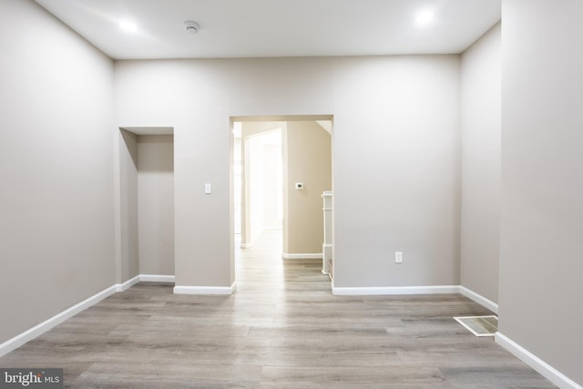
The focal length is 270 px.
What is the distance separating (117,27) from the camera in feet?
8.25

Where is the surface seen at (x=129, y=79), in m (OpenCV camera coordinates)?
(-1.88, -1.33, 3.09)

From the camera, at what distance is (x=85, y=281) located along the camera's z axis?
106 inches

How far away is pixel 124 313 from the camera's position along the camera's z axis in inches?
102

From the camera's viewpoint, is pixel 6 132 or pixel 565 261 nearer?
pixel 565 261

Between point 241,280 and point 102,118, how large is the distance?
2.52 metres

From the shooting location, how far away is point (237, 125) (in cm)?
670

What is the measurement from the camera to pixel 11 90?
2012 mm

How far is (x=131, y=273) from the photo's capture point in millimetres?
3340

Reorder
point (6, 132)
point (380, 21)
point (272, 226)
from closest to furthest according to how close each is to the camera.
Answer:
point (6, 132) < point (380, 21) < point (272, 226)

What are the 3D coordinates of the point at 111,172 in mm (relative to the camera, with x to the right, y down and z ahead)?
(-2104, -256, 3113)

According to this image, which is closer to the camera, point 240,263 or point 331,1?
point 331,1

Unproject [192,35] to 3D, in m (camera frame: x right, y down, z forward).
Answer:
(-0.97, -1.56, 2.61)

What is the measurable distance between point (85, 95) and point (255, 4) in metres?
1.96

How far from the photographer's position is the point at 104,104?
297 centimetres

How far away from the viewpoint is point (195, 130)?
10.1ft

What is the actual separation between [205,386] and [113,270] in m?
2.21

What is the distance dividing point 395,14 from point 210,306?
3.27 m

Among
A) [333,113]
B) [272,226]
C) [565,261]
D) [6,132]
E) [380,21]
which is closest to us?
[565,261]

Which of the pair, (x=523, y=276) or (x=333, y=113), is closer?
(x=523, y=276)

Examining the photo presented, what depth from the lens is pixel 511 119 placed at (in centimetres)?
192

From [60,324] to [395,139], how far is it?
147 inches

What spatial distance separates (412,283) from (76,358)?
123 inches
